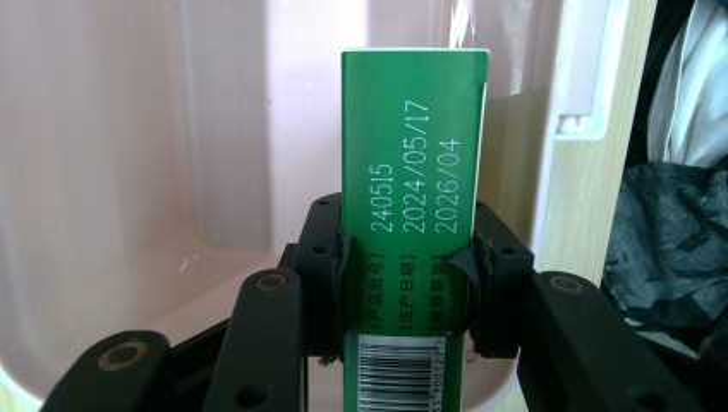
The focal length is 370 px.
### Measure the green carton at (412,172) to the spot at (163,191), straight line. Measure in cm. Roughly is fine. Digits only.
17

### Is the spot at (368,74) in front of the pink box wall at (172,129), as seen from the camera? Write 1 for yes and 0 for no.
1

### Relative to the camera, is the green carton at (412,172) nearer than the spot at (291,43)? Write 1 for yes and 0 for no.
1

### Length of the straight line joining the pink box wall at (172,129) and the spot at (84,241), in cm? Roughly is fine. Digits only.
8

